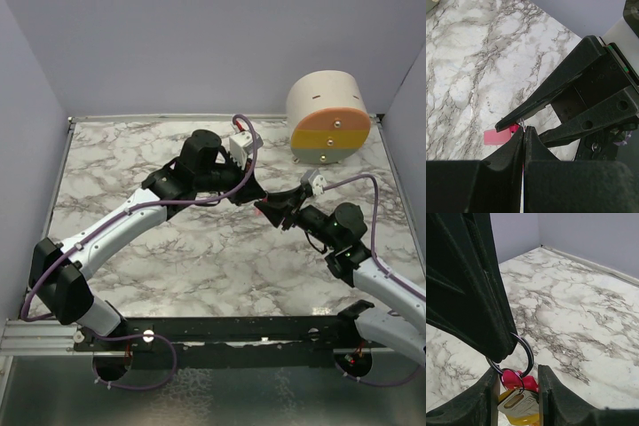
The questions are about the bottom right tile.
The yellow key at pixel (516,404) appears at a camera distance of 5 in.
